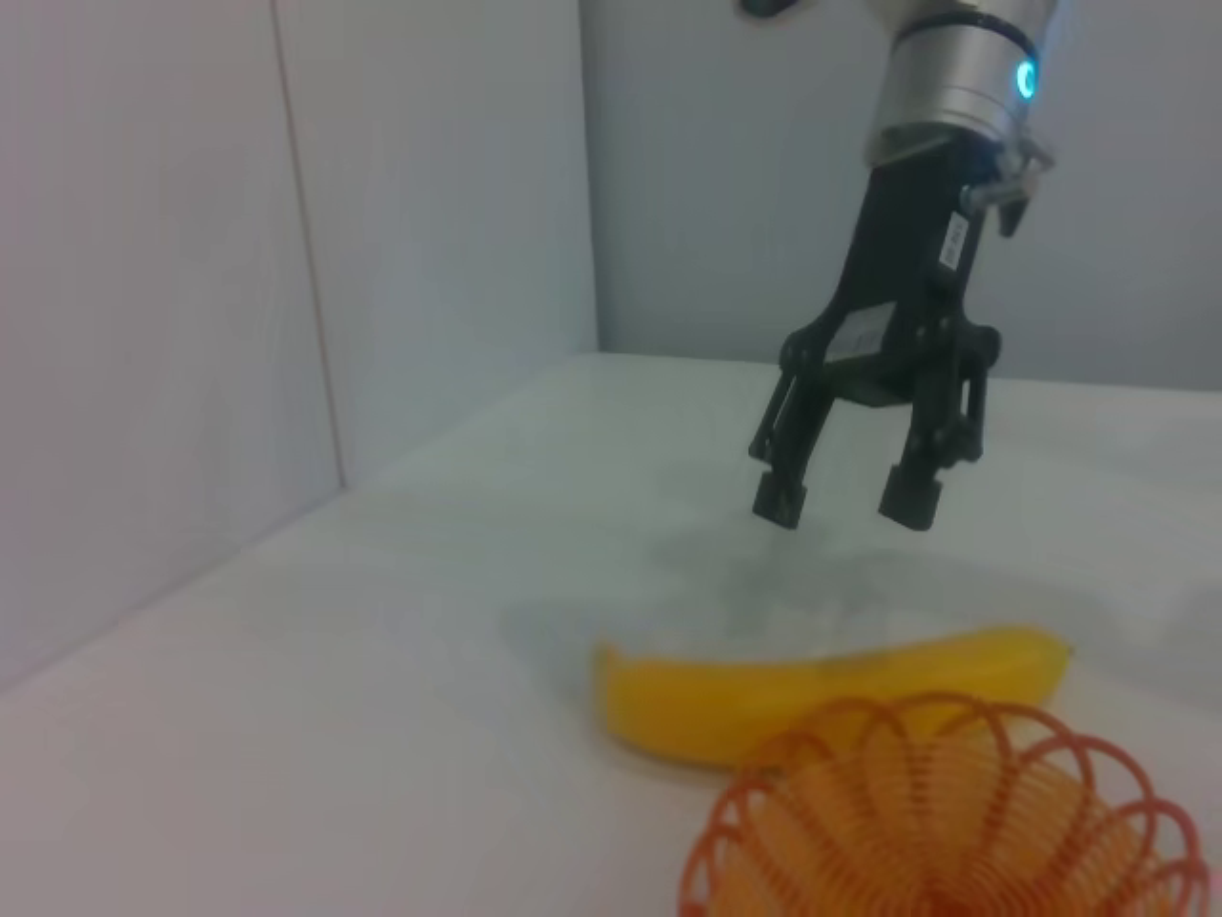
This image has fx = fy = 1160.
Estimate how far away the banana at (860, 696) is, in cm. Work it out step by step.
Actual size ≈ 17.4 cm
Opposite edges: (602, 709), (1054, 687)
Size in the image = √((1054 - 602)² + (709 - 687)²) = 453 px
Depth = focal length × actual size / size in the image = 1160 × 17.4 / 453 = 44.6 cm
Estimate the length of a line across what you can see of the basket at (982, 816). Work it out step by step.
Actual size ≈ 12.7 cm
Opposite edges: (714, 806), (1170, 803)
Size in the image = √((1170 - 714)² + (806 - 803)²) = 456 px
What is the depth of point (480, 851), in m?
0.391
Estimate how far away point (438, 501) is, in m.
0.692
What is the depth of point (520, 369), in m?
0.904
